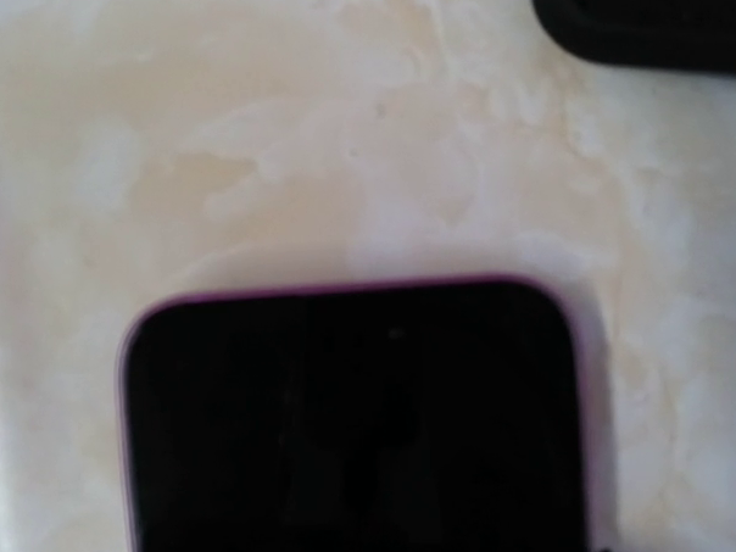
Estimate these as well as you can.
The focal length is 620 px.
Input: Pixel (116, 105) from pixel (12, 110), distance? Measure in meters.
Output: 0.022 meters
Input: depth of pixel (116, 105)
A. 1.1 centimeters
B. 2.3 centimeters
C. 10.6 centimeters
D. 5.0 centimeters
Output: C. 10.6 centimeters
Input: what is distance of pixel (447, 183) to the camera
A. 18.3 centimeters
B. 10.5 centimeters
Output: B. 10.5 centimeters
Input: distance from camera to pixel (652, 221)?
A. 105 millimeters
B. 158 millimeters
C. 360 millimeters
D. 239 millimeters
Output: A. 105 millimeters
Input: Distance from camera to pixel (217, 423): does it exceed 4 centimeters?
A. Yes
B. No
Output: A. Yes
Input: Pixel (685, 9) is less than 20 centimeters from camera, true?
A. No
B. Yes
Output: B. Yes
